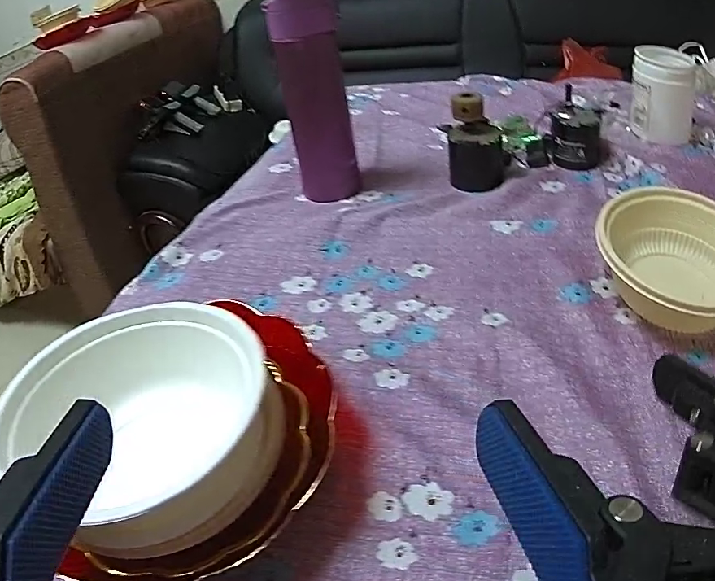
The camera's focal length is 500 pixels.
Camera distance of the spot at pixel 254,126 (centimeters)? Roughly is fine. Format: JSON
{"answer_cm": 156}
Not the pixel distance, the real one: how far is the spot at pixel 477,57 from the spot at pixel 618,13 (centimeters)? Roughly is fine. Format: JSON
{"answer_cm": 51}
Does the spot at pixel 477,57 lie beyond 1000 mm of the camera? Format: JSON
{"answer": true}
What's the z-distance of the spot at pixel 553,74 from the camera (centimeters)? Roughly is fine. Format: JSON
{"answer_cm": 135}
